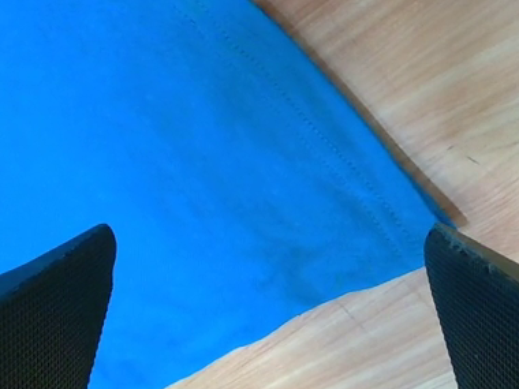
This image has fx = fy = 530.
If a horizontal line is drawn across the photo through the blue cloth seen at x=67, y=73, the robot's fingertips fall below it.
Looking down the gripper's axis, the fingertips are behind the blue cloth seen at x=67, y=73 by 7 cm.
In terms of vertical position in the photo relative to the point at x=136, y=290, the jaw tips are further up.
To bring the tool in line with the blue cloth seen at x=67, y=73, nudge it left.
